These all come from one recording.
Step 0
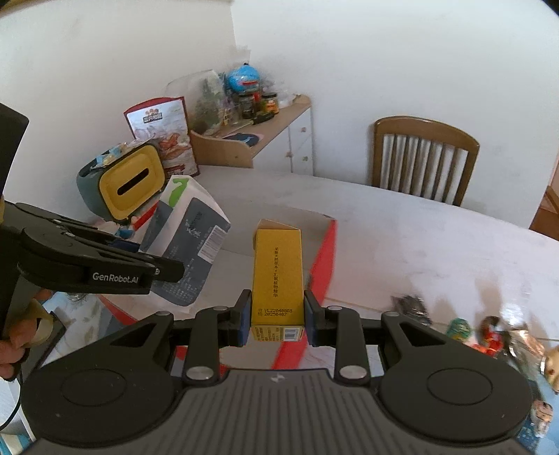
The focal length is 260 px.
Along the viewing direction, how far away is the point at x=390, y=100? It's roughly 90.2 cm from the lens.
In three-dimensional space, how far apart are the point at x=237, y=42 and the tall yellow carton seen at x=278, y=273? Around 122.4 cm, point to point.
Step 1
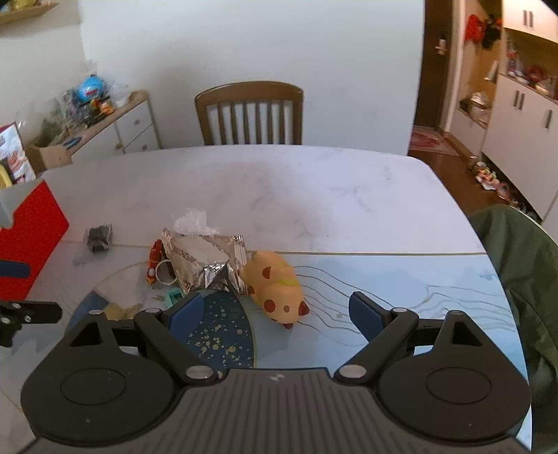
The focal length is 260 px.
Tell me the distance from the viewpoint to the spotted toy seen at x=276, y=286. That's 22.0 cm.
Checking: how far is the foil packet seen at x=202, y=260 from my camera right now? Maybe 24.4 cm.
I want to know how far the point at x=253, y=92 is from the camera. It's roughly 90.1 cm from the lens.
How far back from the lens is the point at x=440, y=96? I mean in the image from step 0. Depth: 79.1 cm.
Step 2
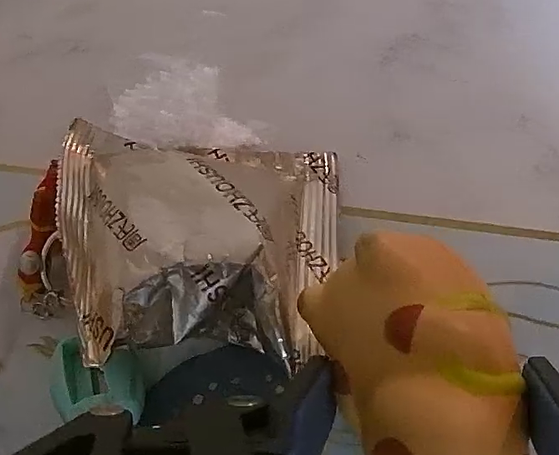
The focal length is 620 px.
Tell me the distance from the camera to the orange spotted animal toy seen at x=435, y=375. Around 11.7 cm.
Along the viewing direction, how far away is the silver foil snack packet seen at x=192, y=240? The camera is 16.9 cm from the silver foil snack packet seen at x=192, y=240.
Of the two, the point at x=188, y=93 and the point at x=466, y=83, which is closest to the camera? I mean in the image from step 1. That's the point at x=188, y=93.
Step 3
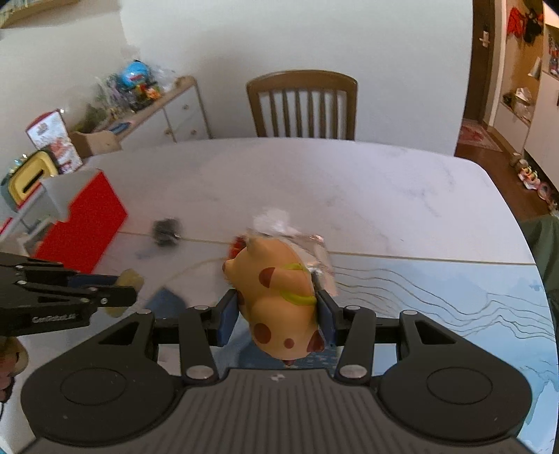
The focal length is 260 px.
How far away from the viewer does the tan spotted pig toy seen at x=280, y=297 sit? The depth is 12.0 cm.
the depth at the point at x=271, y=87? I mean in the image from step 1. It's about 87.4 cm away.
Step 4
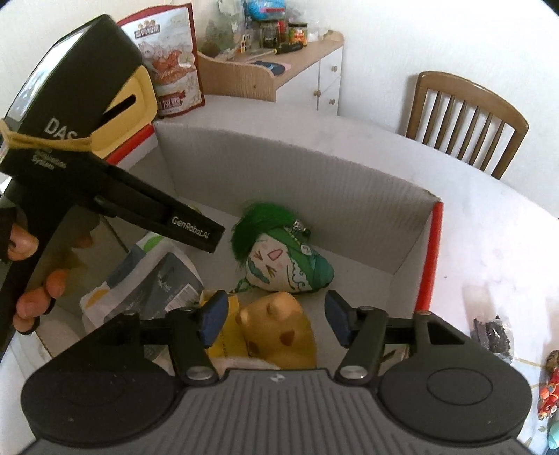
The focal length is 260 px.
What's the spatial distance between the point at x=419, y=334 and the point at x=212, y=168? Just about 22.4 cm.
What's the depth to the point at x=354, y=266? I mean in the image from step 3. The depth is 29.5 cm.
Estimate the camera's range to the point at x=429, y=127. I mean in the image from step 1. Close to 238.1 cm.
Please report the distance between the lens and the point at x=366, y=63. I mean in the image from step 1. It's 87.3 cm away.
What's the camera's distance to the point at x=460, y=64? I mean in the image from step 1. Depth: 170.6 cm.
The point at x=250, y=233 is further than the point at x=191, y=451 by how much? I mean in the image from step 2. About 9.0 cm further away.
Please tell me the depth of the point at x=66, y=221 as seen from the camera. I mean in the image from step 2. The point at x=66, y=221 sits about 18.4 cm away.
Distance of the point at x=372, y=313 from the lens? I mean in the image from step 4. It's about 8.8 cm away.
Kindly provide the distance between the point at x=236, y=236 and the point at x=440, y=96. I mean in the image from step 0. Best guess: 98.7 cm.
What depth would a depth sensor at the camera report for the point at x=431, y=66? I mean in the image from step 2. Around 25.6 cm.
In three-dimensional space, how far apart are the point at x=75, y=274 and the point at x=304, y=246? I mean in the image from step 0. About 28.3 cm, straight-line.
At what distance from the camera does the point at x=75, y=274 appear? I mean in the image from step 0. I'd estimate 10.7 cm.
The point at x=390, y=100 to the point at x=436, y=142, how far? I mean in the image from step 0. That's roughly 25.2 cm.
